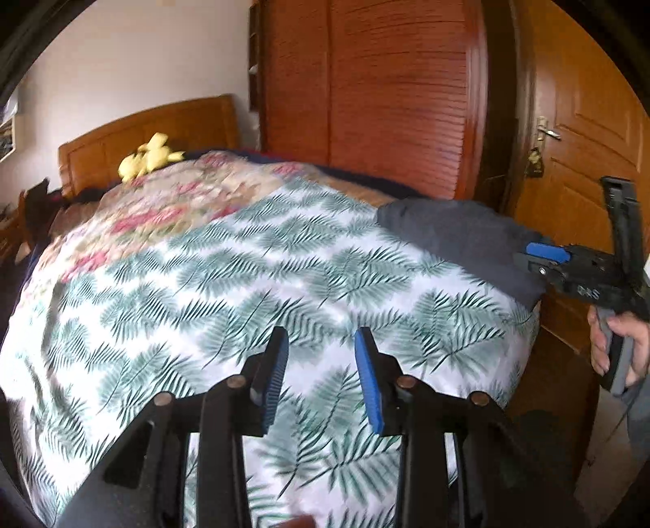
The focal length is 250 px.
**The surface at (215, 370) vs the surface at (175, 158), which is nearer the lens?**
surface at (215, 370)

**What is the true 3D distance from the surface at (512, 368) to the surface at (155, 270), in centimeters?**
74.3

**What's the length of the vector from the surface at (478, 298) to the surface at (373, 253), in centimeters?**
23.2

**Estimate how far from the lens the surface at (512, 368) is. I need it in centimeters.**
27.3

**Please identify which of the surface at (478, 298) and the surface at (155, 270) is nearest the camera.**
surface at (478, 298)

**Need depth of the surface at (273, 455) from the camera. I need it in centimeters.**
20.6

